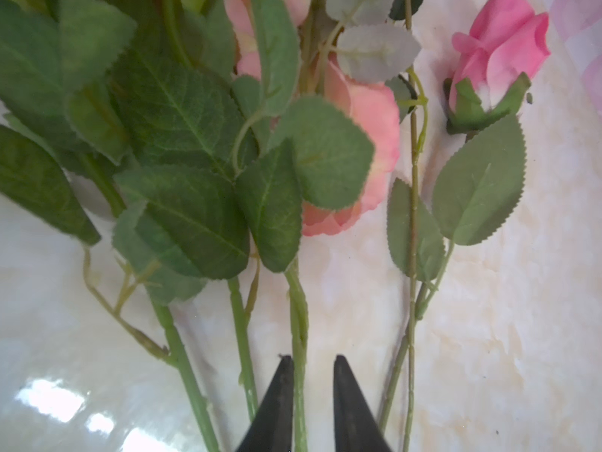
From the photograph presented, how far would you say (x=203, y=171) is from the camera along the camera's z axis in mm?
85

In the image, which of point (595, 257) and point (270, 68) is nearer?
point (270, 68)

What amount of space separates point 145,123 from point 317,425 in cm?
15.4

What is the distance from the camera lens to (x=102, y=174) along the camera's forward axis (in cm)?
9.7

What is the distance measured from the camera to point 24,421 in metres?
0.100

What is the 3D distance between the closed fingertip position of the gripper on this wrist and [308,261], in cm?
5.1

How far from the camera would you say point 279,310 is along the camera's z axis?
0.130 meters

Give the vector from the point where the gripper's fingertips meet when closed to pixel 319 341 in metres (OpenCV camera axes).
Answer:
(0.005, 0.008, 0.041)

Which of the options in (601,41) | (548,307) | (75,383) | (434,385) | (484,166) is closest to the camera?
(75,383)

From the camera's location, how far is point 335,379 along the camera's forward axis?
0.329ft

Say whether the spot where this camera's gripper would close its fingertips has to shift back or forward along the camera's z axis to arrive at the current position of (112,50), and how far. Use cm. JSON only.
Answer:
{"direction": "back", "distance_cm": 2.3}

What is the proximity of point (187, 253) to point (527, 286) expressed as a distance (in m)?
0.247

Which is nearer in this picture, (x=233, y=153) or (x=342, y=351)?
(x=233, y=153)

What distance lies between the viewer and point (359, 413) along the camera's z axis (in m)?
0.066

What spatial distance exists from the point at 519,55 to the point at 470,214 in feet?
0.279

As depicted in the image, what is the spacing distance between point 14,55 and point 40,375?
105mm

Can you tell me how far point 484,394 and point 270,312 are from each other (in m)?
0.171

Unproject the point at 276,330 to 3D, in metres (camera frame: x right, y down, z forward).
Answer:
(-0.012, 0.050, 0.129)

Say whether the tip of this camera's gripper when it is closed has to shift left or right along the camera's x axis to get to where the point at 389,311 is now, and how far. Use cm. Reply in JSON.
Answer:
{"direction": "right", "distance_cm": 4.9}

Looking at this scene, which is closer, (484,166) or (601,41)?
(484,166)

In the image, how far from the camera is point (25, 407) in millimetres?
100

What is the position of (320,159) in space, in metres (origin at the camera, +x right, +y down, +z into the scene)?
(0.005, -0.015, 0.063)

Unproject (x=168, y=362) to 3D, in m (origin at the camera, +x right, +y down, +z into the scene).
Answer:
(-0.054, 0.052, 0.106)

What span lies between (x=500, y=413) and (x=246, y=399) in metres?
0.192

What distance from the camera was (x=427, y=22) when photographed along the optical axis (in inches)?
6.50

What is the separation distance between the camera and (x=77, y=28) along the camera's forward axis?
0.219 ft

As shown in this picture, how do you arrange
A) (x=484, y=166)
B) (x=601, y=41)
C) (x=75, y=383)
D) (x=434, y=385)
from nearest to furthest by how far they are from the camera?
(x=75, y=383) → (x=484, y=166) → (x=434, y=385) → (x=601, y=41)
